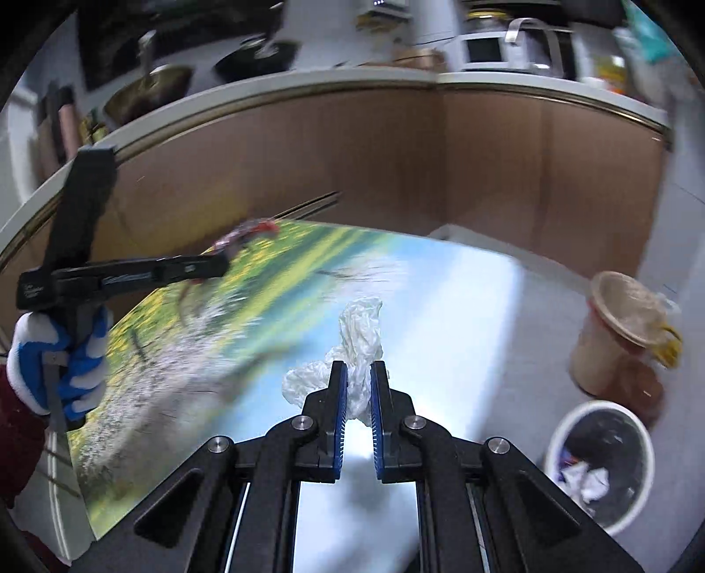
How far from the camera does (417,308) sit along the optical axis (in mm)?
296

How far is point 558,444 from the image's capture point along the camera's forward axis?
1.044 feet

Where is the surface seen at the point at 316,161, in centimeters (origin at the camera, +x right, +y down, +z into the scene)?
(-11.7, -39.2, 69.4)

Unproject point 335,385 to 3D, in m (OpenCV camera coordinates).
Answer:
(-0.008, 0.032, 0.100)

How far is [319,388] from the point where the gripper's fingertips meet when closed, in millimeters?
34

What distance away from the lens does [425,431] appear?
7.2 centimetres

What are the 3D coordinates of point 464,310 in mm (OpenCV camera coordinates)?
(115, 10, 281)

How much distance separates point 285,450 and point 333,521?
0.462 feet

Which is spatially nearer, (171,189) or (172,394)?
(172,394)

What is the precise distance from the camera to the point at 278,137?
0.588 m

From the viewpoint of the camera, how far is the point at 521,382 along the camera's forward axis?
65.8 centimetres

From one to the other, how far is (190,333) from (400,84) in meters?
0.970

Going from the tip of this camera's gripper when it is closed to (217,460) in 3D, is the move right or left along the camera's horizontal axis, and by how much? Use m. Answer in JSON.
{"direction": "left", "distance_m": 0.038}

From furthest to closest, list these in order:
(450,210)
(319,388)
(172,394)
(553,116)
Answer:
(450,210) > (553,116) > (172,394) > (319,388)

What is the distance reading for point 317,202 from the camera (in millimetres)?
755

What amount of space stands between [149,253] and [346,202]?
597 mm

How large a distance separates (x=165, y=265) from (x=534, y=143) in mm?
1089

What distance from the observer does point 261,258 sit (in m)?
0.449

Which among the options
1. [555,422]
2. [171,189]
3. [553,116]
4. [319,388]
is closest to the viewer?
[319,388]

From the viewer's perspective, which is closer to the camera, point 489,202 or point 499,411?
point 499,411

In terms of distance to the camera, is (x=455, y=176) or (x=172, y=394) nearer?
(x=172, y=394)

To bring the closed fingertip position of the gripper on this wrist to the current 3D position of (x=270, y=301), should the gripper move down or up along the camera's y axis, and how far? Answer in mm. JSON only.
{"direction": "up", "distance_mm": 35}

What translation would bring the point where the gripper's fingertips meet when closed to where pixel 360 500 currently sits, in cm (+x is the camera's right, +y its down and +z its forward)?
(0.0, 10.6, 2.6)

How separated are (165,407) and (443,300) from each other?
0.344m

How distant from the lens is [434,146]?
96.7cm

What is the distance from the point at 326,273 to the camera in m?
0.378

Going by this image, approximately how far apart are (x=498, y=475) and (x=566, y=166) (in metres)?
1.051
